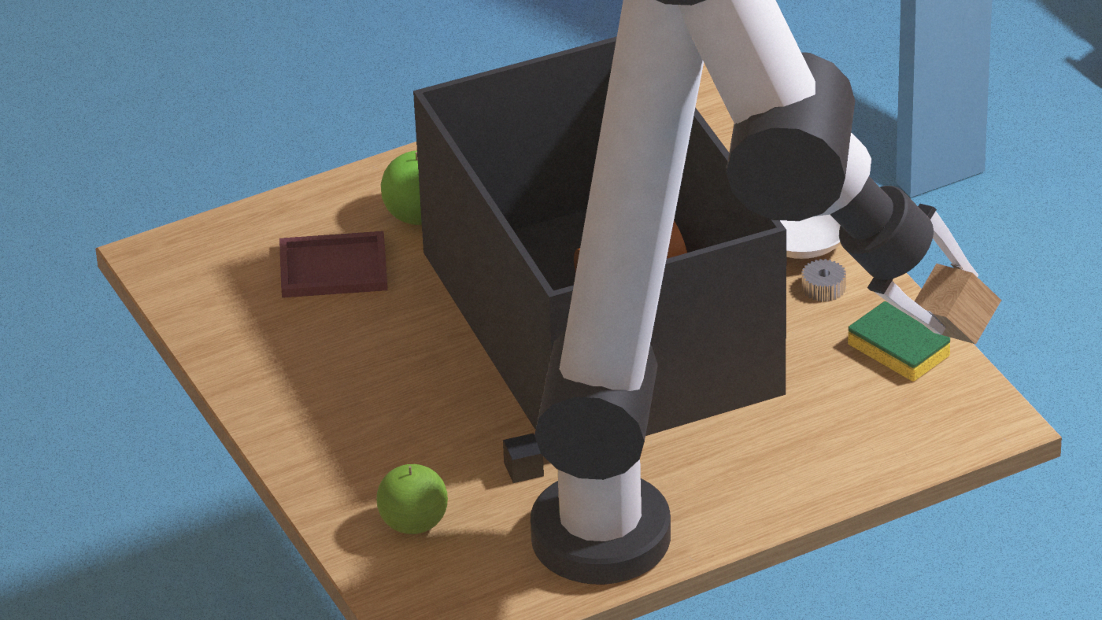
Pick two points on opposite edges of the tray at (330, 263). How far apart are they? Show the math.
True size ≈ 11.4 cm
Edge pixels: (280, 267), (385, 260)
Size in pixels = sqrt((385 - 280)^2 + (267 - 260)^2) = 105 px
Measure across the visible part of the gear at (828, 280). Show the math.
True size ≈ 4.6 cm
Edge pixels: (802, 280), (845, 280)
Size in pixels = 845 - 802 = 43 px
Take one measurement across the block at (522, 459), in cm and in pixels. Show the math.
True size ≈ 4.4 cm
Edge pixels: (518, 437), (527, 479)
Size in pixels = sqrt((527 - 518)^2 + (479 - 437)^2) = 43 px
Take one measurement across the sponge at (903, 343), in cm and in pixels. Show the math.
True size ≈ 9.9 cm
Edge pixels: (859, 318), (938, 363)
Size in pixels = sqrt((938 - 859)^2 + (363 - 318)^2) = 91 px
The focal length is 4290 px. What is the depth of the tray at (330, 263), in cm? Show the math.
Distance from the camera = focal length * true size / size in pixels = 4290 * 11.4 / 105 = 465.8 cm
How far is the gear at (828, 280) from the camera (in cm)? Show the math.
Distance from the camera = focal length * true size / size in pixels = 4290 * 4.6 / 43 = 458.9 cm
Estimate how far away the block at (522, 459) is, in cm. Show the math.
Distance from the camera = focal length * true size / size in pixels = 4290 * 4.4 / 43 = 439.0 cm
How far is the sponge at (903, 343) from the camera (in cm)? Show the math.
Distance from the camera = focal length * true size / size in pixels = 4290 * 9.9 / 91 = 466.7 cm
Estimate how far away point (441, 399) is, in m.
4.493
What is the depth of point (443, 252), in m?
4.605
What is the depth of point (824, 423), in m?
4.444
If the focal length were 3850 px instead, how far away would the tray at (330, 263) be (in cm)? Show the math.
Distance from the camera = focal length * true size / size in pixels = 3850 * 11.4 / 105 = 418.0 cm
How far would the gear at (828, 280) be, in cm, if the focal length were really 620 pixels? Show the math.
Distance from the camera = focal length * true size / size in pixels = 620 * 4.6 / 43 = 66.3 cm
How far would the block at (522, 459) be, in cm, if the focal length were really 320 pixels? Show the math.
Distance from the camera = focal length * true size / size in pixels = 320 * 4.4 / 43 = 32.7 cm
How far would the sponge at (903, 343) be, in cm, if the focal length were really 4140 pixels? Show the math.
Distance from the camera = focal length * true size / size in pixels = 4140 * 9.9 / 91 = 450.4 cm
